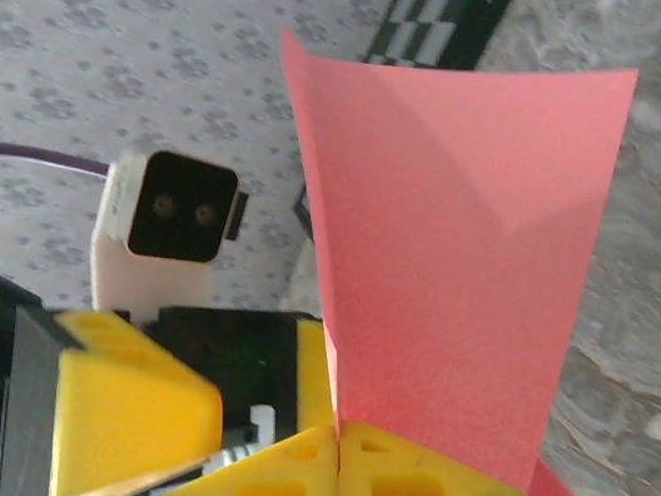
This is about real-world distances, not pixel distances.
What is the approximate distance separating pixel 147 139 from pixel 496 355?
0.607 meters

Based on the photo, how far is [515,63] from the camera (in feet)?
1.354

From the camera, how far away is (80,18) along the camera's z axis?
57.6 cm

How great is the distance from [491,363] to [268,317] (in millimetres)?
129

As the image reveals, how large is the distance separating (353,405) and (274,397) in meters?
0.119

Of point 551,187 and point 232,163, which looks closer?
point 551,187

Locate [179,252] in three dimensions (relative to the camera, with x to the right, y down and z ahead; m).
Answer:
(-0.059, 0.002, 0.193)

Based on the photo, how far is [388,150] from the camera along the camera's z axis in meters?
0.101

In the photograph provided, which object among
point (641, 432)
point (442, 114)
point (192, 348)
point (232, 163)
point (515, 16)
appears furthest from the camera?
point (232, 163)

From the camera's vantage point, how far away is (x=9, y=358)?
0.686 feet

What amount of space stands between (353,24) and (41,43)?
15.37 inches

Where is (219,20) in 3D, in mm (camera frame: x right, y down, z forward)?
(-141, -289, 628)

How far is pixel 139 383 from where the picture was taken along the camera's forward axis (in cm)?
11.1

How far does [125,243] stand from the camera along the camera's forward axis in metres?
0.178

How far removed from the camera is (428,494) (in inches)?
2.75

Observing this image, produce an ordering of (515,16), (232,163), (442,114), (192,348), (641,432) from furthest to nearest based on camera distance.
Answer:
1. (232,163)
2. (515,16)
3. (641,432)
4. (192,348)
5. (442,114)

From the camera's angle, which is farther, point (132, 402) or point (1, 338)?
point (1, 338)

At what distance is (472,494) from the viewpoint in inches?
2.51

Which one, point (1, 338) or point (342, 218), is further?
point (1, 338)

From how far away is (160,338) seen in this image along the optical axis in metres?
0.185

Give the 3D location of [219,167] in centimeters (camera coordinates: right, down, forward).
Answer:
(-4.4, -3.2, 19.6)

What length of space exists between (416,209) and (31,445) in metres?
0.107
